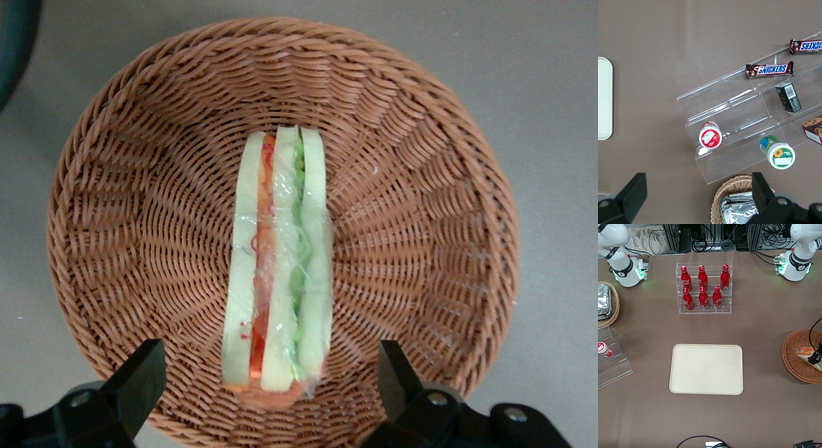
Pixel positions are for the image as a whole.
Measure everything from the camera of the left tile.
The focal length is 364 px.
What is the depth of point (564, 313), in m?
0.263
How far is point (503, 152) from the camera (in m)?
0.242
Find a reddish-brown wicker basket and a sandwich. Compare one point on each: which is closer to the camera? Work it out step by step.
Reddish-brown wicker basket: at (421, 187), depth ≈ 23.8 cm
Sandwich: at (277, 298), depth ≈ 16.9 cm
Depths: 16.9 < 23.8
Closer: sandwich
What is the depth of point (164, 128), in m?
0.245
